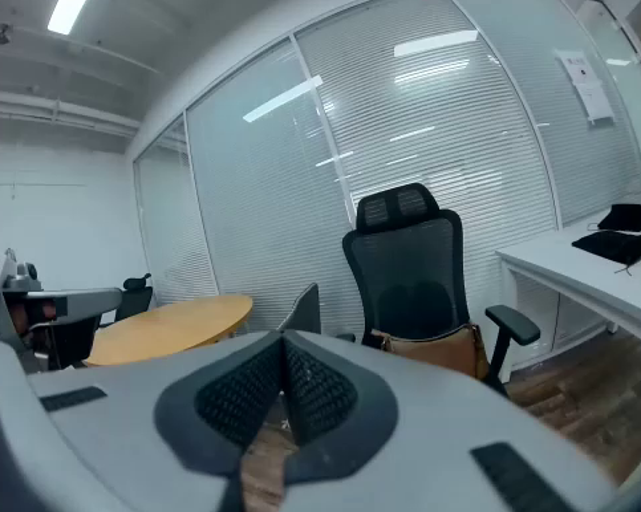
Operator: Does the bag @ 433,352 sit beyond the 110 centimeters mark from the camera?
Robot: no
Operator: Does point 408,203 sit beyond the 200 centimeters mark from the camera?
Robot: no
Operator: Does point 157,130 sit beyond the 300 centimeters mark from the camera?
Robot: no
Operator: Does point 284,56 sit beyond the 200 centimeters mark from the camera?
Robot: no
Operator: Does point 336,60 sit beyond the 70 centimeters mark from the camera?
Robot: yes
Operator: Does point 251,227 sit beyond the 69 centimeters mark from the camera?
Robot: yes
